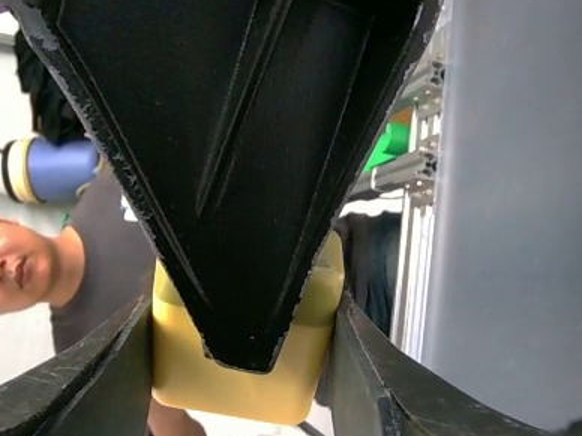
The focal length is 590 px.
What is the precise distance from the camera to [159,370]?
0.134m

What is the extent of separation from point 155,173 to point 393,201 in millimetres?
841

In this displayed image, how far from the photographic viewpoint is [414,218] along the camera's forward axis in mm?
764

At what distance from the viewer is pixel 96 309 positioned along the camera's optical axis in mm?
1301

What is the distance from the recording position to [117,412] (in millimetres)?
97

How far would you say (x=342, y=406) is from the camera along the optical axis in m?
0.099

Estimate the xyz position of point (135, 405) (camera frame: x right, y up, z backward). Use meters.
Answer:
(-0.030, -0.036, -0.110)

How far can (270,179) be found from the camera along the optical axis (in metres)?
0.109

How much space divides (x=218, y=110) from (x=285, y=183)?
0.061ft

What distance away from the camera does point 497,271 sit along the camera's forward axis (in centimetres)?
60.0

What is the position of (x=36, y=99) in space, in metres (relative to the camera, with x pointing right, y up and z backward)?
(-0.915, 0.426, -2.080)

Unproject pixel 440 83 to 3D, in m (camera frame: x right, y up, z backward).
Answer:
(0.185, 0.168, -0.744)

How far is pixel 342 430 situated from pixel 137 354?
0.141 ft

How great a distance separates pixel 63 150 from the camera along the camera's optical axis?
212.1 centimetres

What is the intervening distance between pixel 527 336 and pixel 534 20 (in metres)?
0.315

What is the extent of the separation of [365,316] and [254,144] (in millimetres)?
41

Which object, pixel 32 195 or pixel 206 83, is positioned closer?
pixel 206 83

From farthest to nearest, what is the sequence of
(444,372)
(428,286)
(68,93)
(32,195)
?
(32,195)
(428,286)
(444,372)
(68,93)

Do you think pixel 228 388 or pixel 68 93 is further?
pixel 228 388

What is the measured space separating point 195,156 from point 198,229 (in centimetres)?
1.4

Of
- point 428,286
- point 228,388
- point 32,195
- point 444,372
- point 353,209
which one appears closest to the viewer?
point 228,388

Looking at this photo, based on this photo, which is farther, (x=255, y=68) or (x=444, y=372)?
(x=444, y=372)

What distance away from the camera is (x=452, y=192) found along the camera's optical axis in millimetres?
704
